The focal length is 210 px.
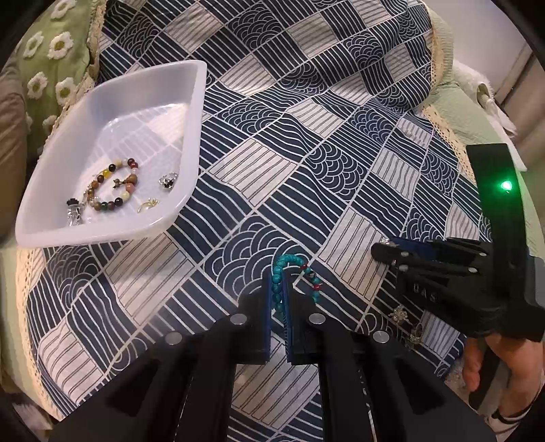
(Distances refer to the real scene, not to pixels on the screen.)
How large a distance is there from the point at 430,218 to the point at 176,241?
1.025 ft

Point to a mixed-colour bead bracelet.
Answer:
[116, 187]

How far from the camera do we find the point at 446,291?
0.082 metres

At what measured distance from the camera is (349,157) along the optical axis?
25.3cm

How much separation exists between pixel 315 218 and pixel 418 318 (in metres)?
0.163

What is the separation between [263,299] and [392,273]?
163 mm

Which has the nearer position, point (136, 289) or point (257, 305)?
point (257, 305)

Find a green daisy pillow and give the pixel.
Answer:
(51, 51)

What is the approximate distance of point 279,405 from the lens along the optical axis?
5.00 inches

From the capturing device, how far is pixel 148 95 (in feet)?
0.790

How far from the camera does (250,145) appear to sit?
9.33 inches

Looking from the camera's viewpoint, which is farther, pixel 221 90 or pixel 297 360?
pixel 221 90

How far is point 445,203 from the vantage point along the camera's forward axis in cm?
24.3

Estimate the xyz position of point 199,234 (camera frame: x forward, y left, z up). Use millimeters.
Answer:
(181, 65, -7)

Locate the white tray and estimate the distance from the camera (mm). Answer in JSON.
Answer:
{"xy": [192, 136], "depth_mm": 144}

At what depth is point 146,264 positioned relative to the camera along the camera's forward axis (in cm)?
16.0

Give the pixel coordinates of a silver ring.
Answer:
[169, 178]

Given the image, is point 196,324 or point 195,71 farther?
point 195,71

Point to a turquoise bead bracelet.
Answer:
(291, 261)

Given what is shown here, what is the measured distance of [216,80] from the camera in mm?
289

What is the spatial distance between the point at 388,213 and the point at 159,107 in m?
0.364

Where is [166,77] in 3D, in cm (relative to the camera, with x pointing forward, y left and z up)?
(22.6, 15.9, 22.6)
